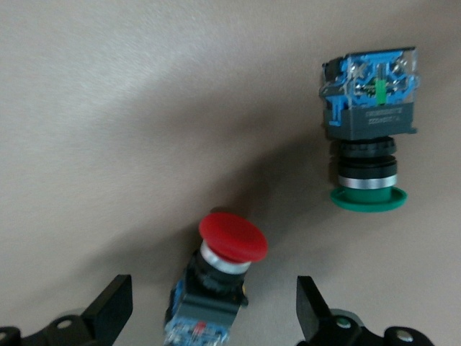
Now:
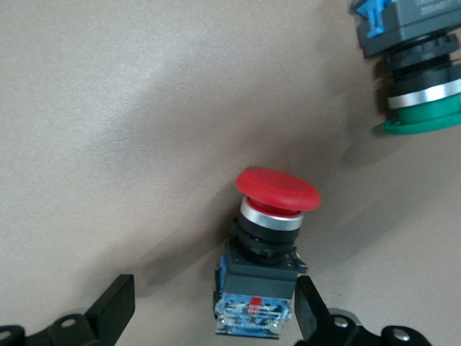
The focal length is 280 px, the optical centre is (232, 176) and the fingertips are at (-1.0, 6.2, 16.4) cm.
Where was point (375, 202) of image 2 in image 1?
[316, 251]
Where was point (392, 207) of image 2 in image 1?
[330, 256]
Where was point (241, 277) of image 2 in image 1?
[191, 305]
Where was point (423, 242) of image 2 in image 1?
[350, 287]
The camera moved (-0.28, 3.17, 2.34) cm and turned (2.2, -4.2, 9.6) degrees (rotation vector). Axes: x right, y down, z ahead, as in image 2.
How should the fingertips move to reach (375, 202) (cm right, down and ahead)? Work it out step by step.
Match in image 1: (316, 251)
Lens distortion: small
With the camera's turn undone = (316, 251) rotated by (-2.2, 4.2, -9.6) degrees = (353, 247)
Shift in y = 247 - 202 = 45 px
Pixels from centre = 247 - 176 = 71 px
Depth = (focal length * move down - pixels from centre * move ahead) / shift = (280 * 3.17 - 71 * 2.34) / 45 = (887.6 - 166.14) / 45 = 721.46 / 45 = 16.0 cm
Right of the camera = (x - centre x) * depth / focal length = (375 - 232) * 16.0 / 280 = 8.2 cm
Down from the camera = (y - centre y) * depth / focal length = (202 - 176) * 16.0 / 280 = 1.5 cm
Offset = (right, down, depth) - fingertips = (8.2, 1.5, 16.0) - (-1.0, 6.2, 16.4) = (9.2, -4.7, -0.4) cm
If I closed now, would that point be between the fingertips? no
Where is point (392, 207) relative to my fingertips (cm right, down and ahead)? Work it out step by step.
Match in image 1: (330, 256)
Lens distortion: small
With the camera's turn undone = (330, 256) rotated by (-2.2, 4.2, -9.6) degrees = (368, 250)
Shift in y = 250 - 207 = 43 px
Pixels from centre = 250 - 176 = 74 px
Depth = (focal length * move down - pixels from centre * move ahead) / shift = (280 * 3.17 - 74 * 2.34) / 43 = (887.6 - 173.16) / 43 = 714.44 / 43 = 16.6 cm
Right of the camera = (x - centre x) * depth / focal length = (392 - 232) * 16.6 / 280 = 9.5 cm
Down from the camera = (y - centre y) * depth / focal length = (207 - 176) * 16.6 / 280 = 1.8 cm
Offset = (right, down, depth) - fingertips = (9.5, 1.8, 16.6) - (-1.0, 6.2, 16.4) = (10.5, -4.4, 0.2) cm
If I closed now, would that point be between the fingertips? no
